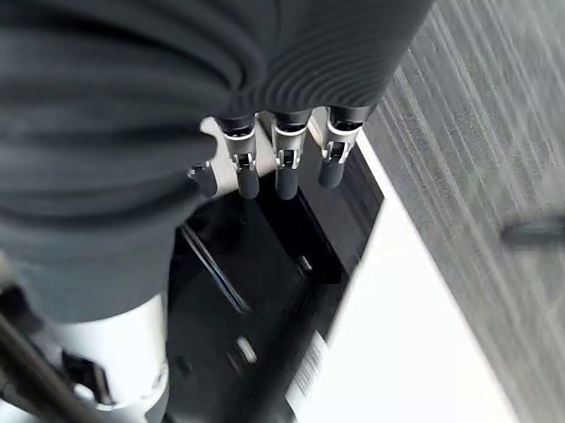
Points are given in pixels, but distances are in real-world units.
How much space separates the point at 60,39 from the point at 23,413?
0.352 ft

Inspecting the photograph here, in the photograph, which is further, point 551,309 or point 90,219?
point 551,309

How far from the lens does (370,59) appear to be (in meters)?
0.074

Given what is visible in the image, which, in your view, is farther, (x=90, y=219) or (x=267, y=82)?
(x=267, y=82)

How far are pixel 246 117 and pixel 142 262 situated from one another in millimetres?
76

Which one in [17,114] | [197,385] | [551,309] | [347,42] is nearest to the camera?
[17,114]

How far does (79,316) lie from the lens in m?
0.061

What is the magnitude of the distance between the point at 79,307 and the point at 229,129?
9.2 cm

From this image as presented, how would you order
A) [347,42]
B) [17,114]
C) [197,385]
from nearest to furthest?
[17,114] → [347,42] → [197,385]

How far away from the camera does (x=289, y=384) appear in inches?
6.33

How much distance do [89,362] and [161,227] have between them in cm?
4.9

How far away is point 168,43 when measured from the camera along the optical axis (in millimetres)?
46

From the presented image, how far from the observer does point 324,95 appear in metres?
0.085

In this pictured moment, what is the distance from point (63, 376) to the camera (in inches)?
3.41

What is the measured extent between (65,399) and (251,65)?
0.112 m

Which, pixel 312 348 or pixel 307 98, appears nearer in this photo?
pixel 307 98

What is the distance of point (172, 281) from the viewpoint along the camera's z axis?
143 millimetres

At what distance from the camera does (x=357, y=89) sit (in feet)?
0.283

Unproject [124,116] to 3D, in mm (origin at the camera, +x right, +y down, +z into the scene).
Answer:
(-26, -15, 46)

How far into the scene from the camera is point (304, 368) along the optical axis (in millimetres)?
173

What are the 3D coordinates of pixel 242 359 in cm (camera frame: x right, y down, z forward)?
(-2.3, 8.4, 15.5)

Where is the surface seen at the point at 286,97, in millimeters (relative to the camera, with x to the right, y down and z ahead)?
(1, -32, 83)

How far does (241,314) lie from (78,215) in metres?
0.130
